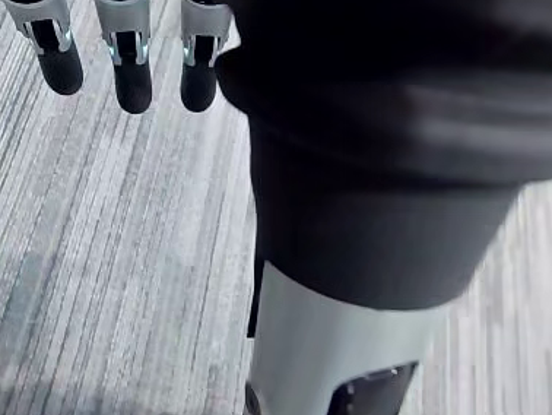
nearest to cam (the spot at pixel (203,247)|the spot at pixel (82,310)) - The spot at pixel (82,310)
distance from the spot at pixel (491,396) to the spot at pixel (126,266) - 63.7cm
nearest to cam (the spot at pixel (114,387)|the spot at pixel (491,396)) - The spot at pixel (114,387)
